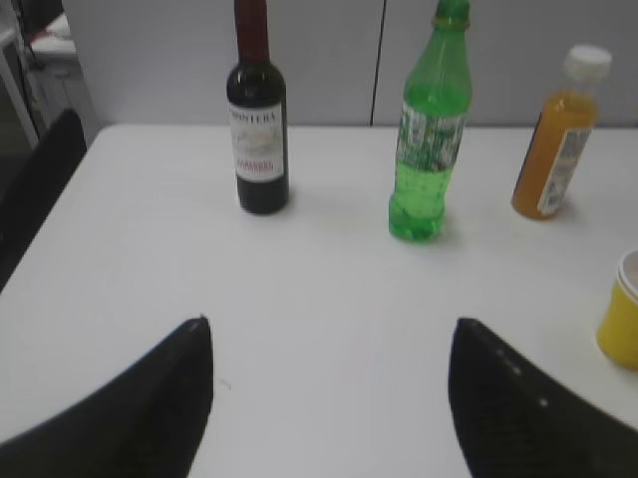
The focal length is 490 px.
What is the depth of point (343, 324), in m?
0.450
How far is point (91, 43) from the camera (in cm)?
63.4
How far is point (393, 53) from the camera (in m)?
0.652
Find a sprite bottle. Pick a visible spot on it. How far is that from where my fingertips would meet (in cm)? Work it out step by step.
Where the fingertips would meet: at (330, 357), depth ≈ 12.0 cm
Sprite bottle: at (429, 139), depth ≈ 44.9 cm
Ahead = object depth - fingertip depth = 44.9 - 12.0 = 32.9 cm
Right of the fingertips ≈ 9.6 cm
Down from the fingertips ≈ -11.1 cm
Straight-line distance = sqrt(ahead^2 + right^2 + down^2) = sqrt(32.9^2 + 9.6^2 + (-11.1)^2) = 36.0 cm
